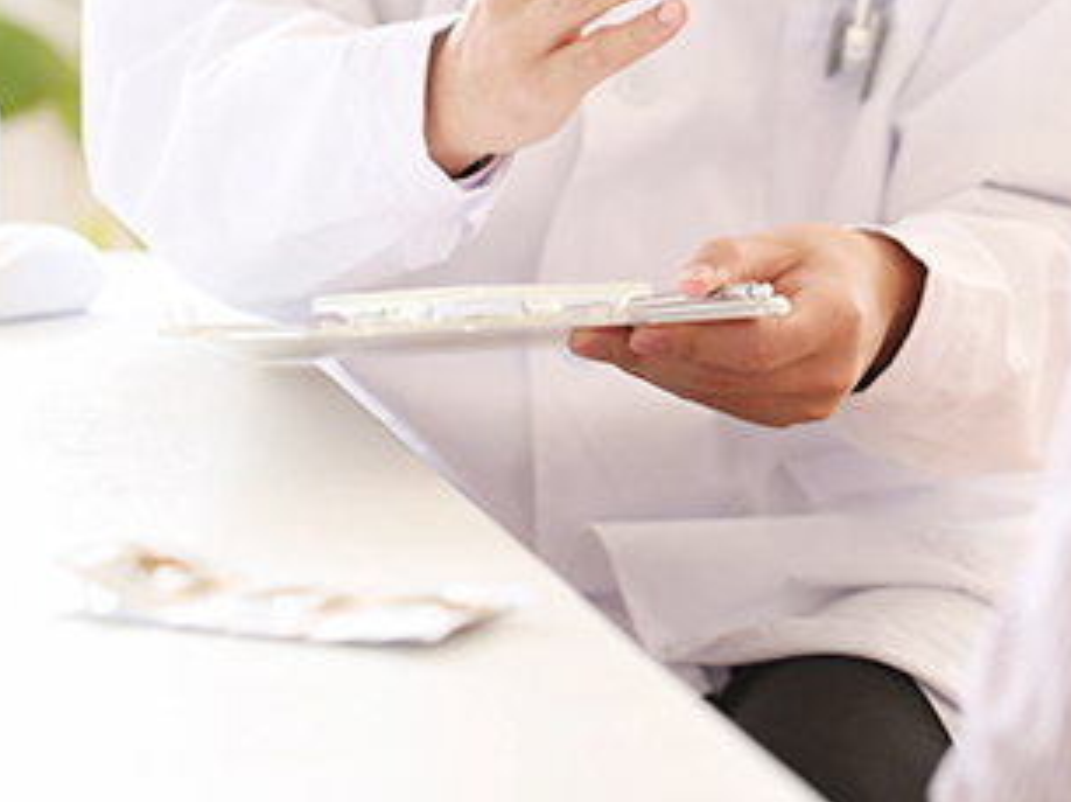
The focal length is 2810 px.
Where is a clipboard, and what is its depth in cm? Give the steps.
Location: (477, 320)
Endpoints: (169, 334), (785, 299)
Span in the image = sqrt((785 - 169)^2 + (334 - 299)^2) = 617 px
Physical span: about 25.5 cm
Distance = focal length * physical span / span in the image = 2810 * 25.5 / 617 = 116.1 cm
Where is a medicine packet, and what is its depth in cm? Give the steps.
Location: (264, 604)
Endpoints: (68, 583), (512, 607)
Span in the image = sqrt((512 - 68)^2 + (607 - 583)^2) = 445 px
Physical span: about 15.7 cm
Distance = focal length * physical span / span in the image = 2810 * 15.7 / 445 = 99.1 cm
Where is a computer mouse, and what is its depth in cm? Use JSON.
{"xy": [1, 278], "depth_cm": 148.3}
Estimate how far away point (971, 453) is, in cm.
135.9
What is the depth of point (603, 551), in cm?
136.9
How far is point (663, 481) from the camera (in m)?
1.430
